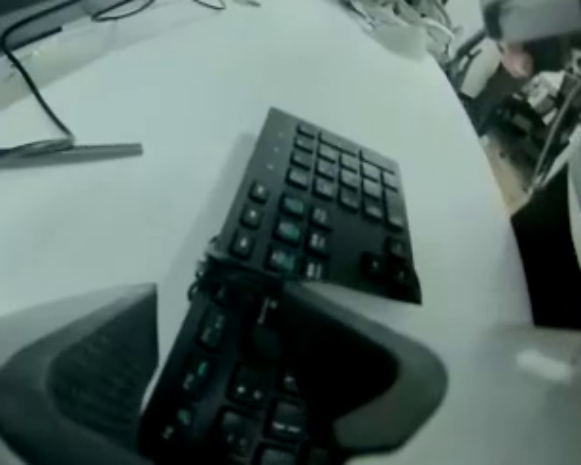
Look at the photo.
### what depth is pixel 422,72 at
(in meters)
0.554 meters or so.

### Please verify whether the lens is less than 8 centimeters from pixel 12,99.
No.

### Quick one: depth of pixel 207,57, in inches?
The depth is 11.2 inches.

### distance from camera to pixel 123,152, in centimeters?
Approximately 17.4 centimeters.

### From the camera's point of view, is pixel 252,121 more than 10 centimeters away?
Yes.

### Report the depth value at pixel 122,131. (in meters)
The depth is 0.184 meters.

